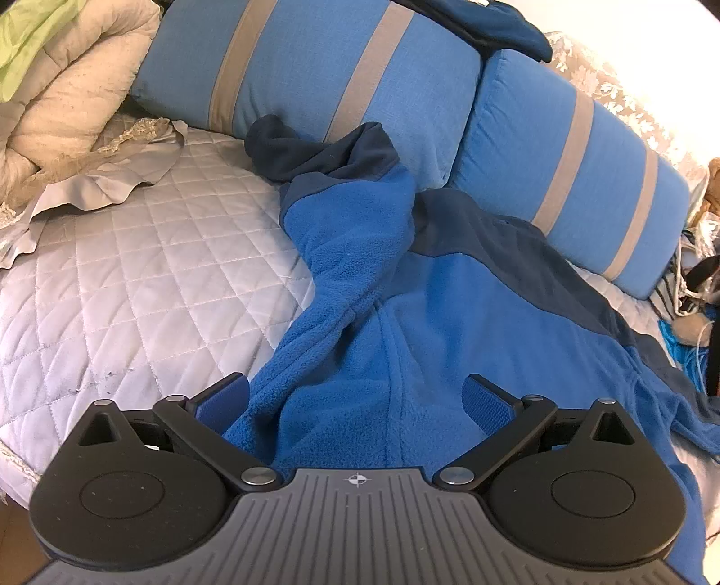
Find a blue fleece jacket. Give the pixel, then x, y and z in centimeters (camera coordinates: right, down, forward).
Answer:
(450, 324), at (8.1, 2.0, 28.9)

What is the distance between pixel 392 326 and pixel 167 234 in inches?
9.37

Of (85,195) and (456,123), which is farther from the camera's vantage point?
(456,123)

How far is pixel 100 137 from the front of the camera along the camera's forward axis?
0.366m

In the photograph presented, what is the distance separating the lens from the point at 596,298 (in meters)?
0.440

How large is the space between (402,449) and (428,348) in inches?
4.74

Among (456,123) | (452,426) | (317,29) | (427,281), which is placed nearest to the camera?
(452,426)

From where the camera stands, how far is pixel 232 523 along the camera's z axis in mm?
46

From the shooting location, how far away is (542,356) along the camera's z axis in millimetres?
317

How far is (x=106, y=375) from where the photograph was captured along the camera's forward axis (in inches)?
6.91

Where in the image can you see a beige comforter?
[68,90]

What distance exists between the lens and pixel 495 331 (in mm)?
313

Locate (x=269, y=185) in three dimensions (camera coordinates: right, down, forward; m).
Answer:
(-0.120, -0.158, 0.426)

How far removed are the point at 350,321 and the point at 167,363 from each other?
13.5 cm

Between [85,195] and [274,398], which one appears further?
[85,195]

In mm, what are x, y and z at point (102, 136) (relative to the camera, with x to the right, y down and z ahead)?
(-407, -264, 371)

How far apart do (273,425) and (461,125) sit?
53.3cm

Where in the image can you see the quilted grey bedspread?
[135, 279]

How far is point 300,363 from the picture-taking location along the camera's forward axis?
0.204 m

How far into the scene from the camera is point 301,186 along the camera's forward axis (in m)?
0.358
